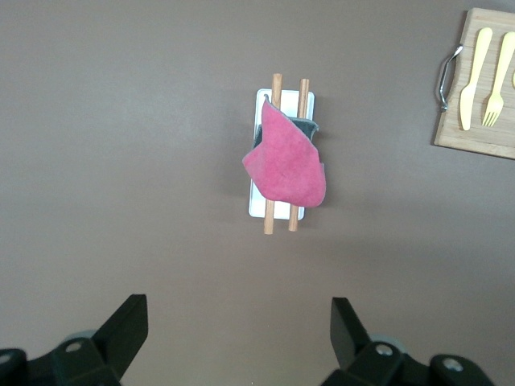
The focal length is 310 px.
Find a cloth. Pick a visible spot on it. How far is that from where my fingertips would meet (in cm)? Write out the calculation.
Where the fingertips would meet: at (240, 314), depth ≈ 16.4 cm
Cloth: at (283, 165), depth ≈ 47.2 cm
Forward = object depth - fingertip depth = 47.2 - 16.4 = 30.8 cm
Right of the fingertips ≈ 4.6 cm
Down from the fingertips ≈ -10.9 cm
Total distance = √(forward² + right² + down²) = √(30.8² + 4.6² + (-10.9)²) = 33.0 cm
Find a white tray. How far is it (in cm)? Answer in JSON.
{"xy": [288, 96], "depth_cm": 57.9}
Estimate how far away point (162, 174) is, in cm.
61.0
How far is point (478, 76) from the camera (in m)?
0.552
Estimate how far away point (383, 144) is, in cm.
58.7
